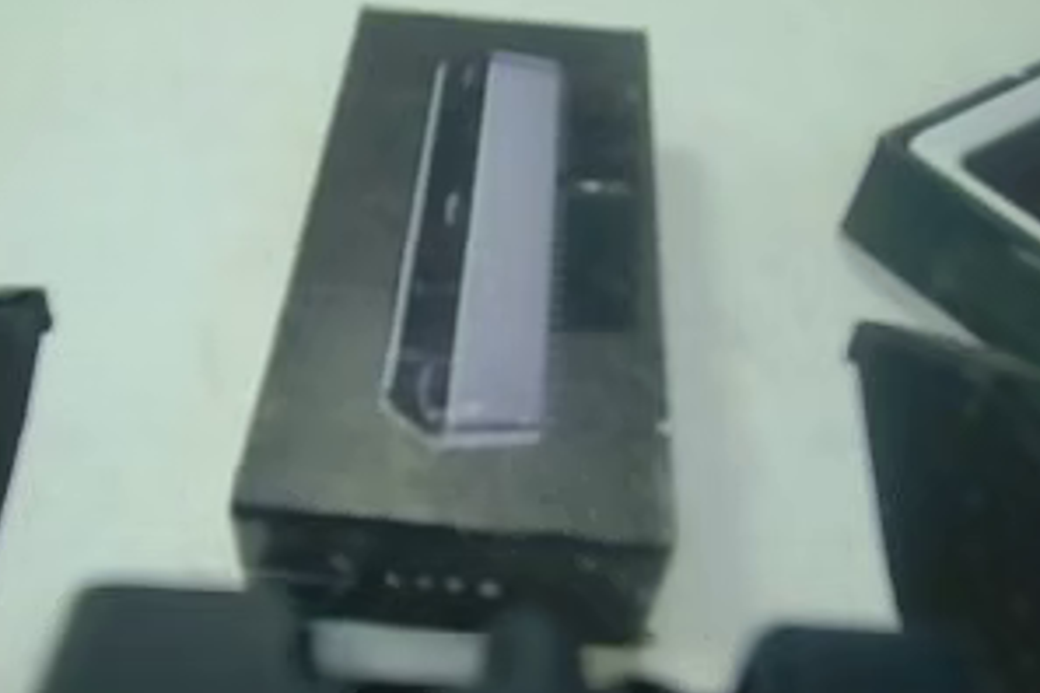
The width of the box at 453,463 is 50 millimetres.
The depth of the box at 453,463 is 123 millimetres.
